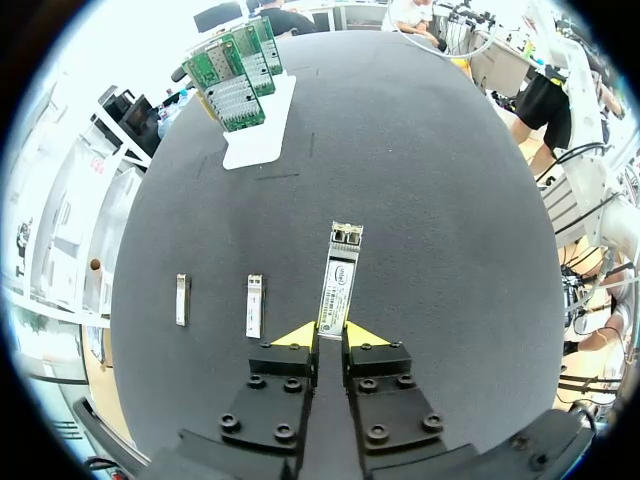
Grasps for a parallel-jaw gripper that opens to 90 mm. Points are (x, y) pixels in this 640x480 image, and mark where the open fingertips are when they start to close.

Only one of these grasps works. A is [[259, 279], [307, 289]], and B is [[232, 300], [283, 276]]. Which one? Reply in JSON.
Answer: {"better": "B", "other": "finger_hits_object"}

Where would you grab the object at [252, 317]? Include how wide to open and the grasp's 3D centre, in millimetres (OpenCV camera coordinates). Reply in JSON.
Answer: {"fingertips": [[235, 296], [280, 302]], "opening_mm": 47, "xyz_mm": [-67, 50, 179]}

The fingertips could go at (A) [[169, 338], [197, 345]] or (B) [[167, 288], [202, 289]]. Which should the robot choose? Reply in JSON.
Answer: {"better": "B", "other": "misses"}

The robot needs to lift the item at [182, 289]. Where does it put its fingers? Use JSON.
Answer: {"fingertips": [[171, 291], [197, 293]]}

